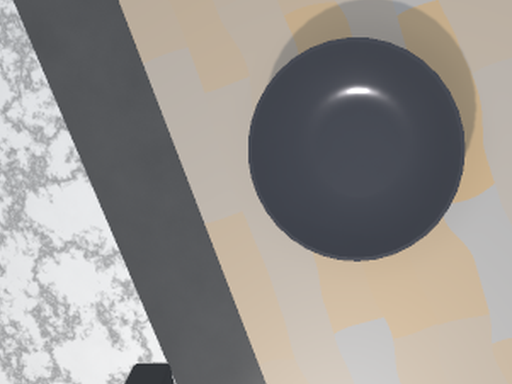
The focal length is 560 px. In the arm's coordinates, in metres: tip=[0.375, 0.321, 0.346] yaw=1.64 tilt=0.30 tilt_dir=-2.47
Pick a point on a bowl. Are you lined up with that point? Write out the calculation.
Bowl: pixel (356, 148)
Spot straight below the gripper: (411, 209)
Gap right in the picture: about -0.044 m
Gap up in the picture: about 0.047 m
Picture right, in the arm's axes = (cos(yaw), sin(yaw)) = (cos(1.64), sin(1.64)) = (-0.069, 0.998)
Picture up, in the arm's axes = (-sin(yaw), cos(yaw)) = (-0.998, -0.069)
Move = gap right * picture right + gap up * picture up = -0.044 * (-0.069, 0.998) + 0.047 * (-0.998, -0.069) = (-0.044, -0.047) m
Target = tip + move = (0.375, 0.321) + (-0.044, -0.047) = (0.331, 0.274) m
Distance to move = sqrt((-0.044)^2 + (-0.047)^2) = 0.064 m
Lined up (within 0.02 m)? 0.064 >= 0.02, so no
